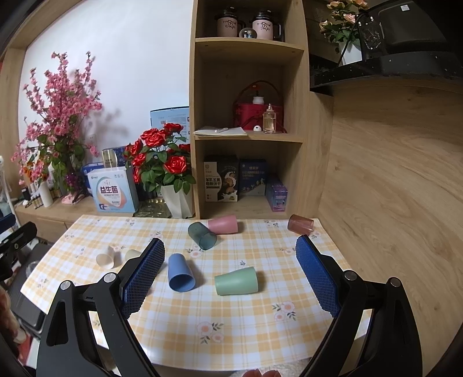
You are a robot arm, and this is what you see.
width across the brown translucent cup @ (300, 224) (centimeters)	7
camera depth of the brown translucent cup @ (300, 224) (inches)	26
